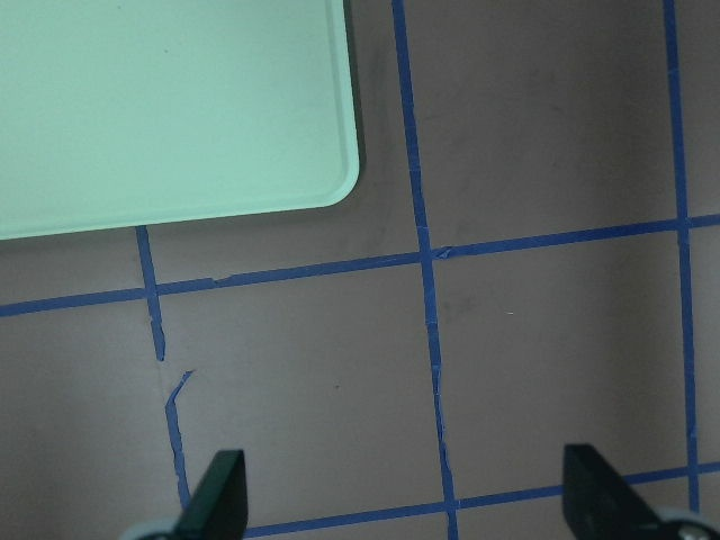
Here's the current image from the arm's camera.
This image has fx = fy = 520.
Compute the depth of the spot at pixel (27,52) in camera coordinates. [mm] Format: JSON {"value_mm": 424}
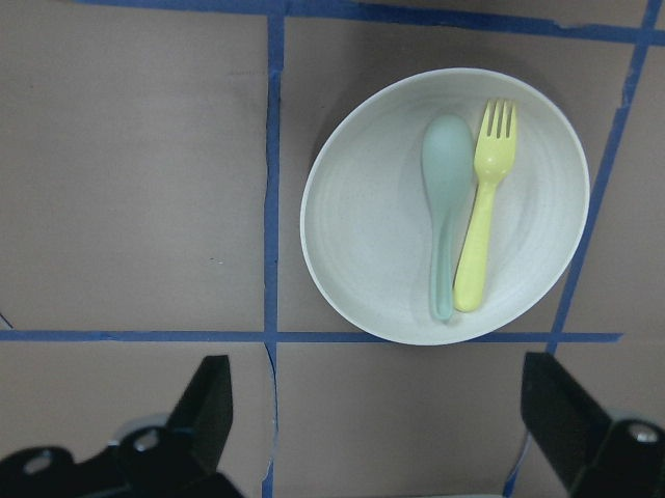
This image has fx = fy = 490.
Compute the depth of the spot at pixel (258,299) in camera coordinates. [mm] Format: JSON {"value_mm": 367}
